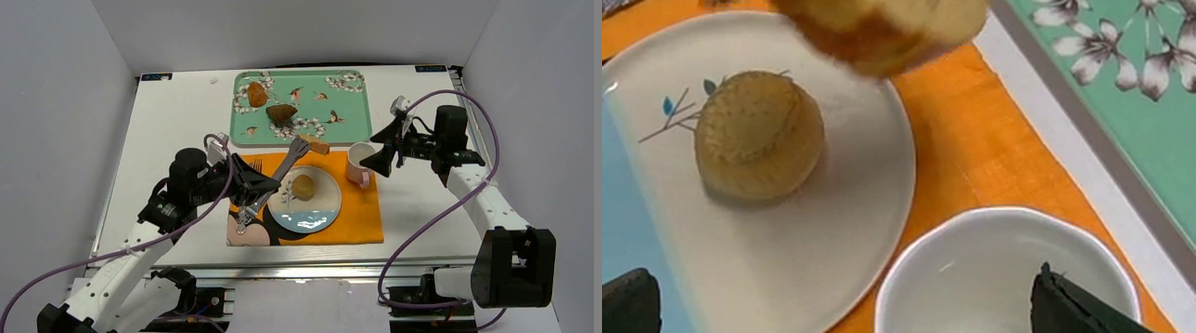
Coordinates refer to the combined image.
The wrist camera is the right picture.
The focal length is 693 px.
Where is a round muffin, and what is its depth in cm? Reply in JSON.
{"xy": [759, 131], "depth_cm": 33.1}
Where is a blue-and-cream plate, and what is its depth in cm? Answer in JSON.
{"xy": [612, 219], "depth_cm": 36.8}
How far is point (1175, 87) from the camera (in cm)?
36.1
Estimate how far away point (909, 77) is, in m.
0.378
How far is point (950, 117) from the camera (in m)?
0.366
